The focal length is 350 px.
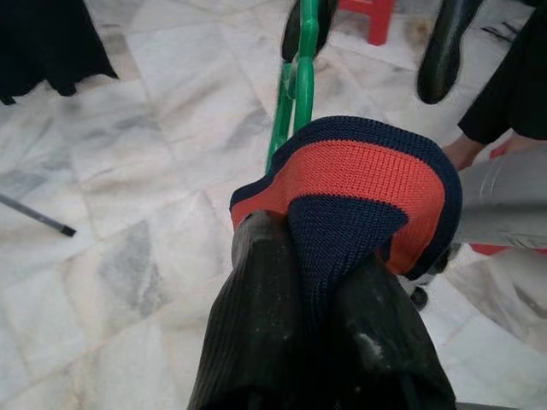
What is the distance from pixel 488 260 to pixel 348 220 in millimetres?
996

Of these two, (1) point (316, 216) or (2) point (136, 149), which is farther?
(2) point (136, 149)

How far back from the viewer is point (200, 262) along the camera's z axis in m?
0.884

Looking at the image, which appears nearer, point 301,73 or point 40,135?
point 301,73

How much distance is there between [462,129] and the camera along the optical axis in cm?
82.0

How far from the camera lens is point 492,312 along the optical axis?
842 millimetres

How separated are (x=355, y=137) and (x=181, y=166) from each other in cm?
98.1

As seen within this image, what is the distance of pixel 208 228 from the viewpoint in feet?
3.020

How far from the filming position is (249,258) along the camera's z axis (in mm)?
64

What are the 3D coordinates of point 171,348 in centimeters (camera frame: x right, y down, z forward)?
(-25.1, 34.0, 80.3)

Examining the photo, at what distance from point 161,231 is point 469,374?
82.7cm

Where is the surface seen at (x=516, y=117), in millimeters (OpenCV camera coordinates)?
(451, -165, 651)

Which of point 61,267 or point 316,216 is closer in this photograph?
point 316,216

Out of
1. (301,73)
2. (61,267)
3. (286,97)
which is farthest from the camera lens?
(61,267)

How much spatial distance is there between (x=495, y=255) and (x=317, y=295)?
39.99 inches

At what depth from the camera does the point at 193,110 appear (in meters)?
1.081

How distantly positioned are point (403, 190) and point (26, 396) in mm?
1022

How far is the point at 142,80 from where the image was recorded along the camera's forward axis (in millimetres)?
1140

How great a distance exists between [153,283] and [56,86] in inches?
25.30

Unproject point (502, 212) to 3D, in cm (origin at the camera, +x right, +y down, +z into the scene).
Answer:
(21.2, 0.8, 32.6)

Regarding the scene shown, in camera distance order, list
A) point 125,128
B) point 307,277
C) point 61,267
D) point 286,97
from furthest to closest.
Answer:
1. point 125,128
2. point 61,267
3. point 286,97
4. point 307,277

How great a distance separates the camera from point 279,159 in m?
0.092

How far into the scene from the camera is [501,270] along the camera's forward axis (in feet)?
2.897
